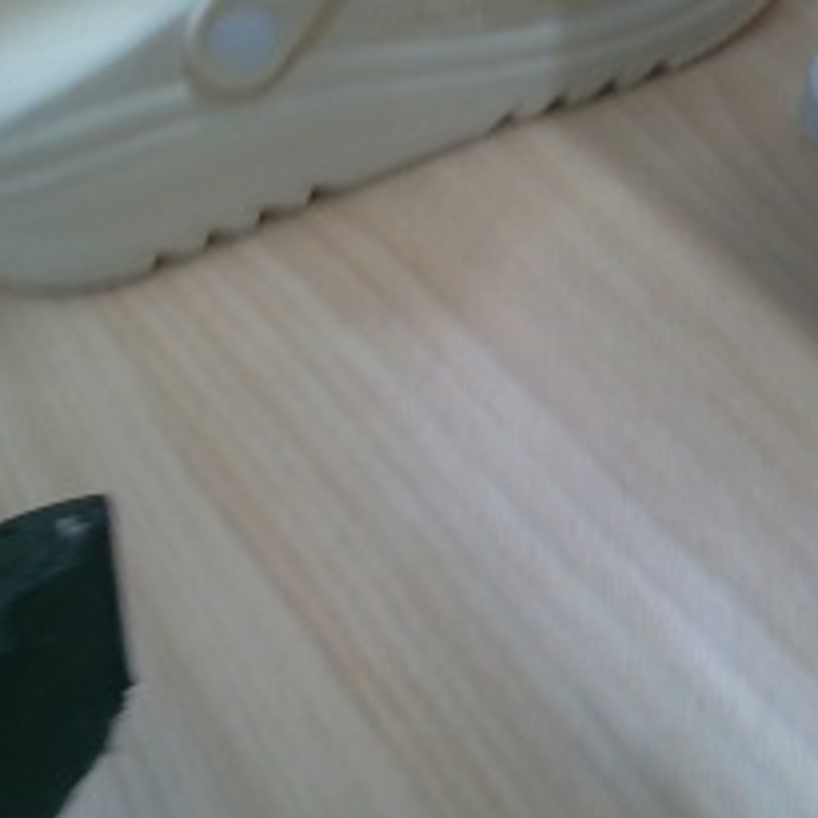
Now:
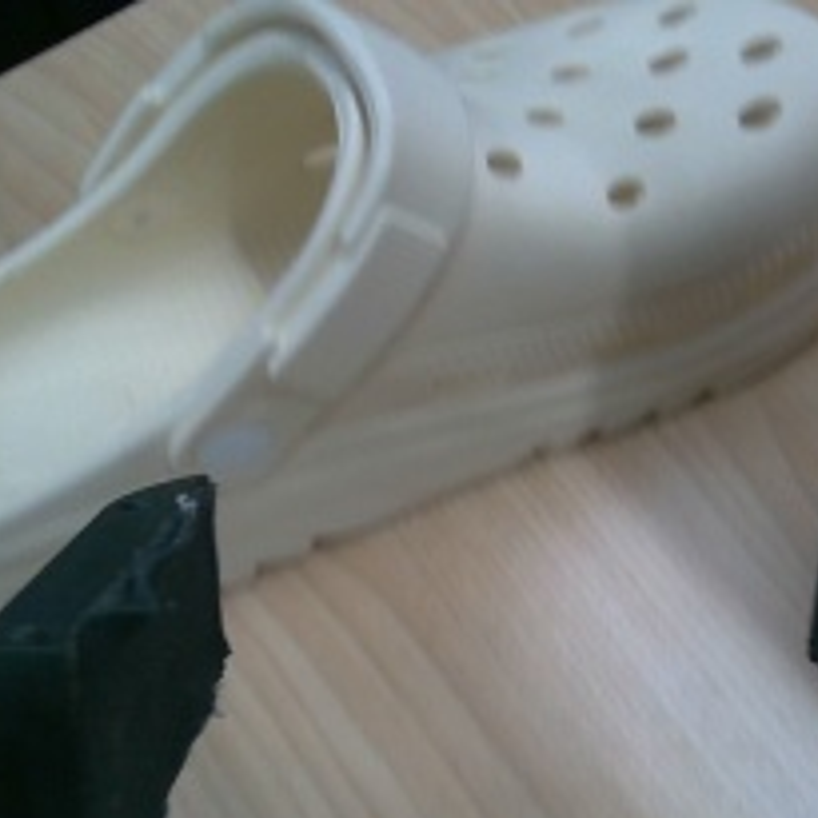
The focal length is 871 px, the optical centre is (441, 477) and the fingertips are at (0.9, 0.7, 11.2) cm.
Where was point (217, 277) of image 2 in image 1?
out of view
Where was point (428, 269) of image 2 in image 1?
out of view
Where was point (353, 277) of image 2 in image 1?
out of view
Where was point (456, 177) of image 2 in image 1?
out of view
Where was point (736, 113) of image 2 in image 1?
out of view
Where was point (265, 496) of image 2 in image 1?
[267, 119]
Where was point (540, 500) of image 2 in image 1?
[526, 168]
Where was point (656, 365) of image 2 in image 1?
[615, 25]
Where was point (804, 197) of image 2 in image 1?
out of view
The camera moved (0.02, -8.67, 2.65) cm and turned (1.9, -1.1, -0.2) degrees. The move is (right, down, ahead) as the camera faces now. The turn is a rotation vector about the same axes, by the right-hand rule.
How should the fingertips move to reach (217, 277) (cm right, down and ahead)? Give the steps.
In image 1: out of view, so can't triangulate
Depth by eye ≈ 21.5 cm
Right of the camera = (x − centre x) × depth / focal length = (217 − 441) × 21.5 / 871 = -5.5 cm
Down from the camera = (y − centre y) × depth / focal length = (277 − 477) × 21.5 / 871 = -4.9 cm
Offset = (right, down, depth) − fingertips = (-5.5, -4.9, 21.5) − (0.9, 0.7, 11.2) = (-6.4, -5.6, 10.3) cm
If I closed now, would that point be between the fingertips? no
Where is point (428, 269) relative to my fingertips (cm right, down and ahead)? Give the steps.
In image 1: out of view, so can't triangulate
Depth by eye ≈ 15.3 cm
Right of the camera = (x − centre x) × depth / focal length = (428 − 441) × 15.3 / 871 = -0.2 cm
Down from the camera = (y − centre y) × depth / focal length = (269 − 477) × 15.3 / 871 = -3.7 cm
Offset = (right, down, depth) − fingertips = (-0.2, -3.7, 15.3) − (0.9, 0.7, 11.2) = (-1.1, -4.4, 4.1) cm
If I closed now, would that point be between the fingertips? no
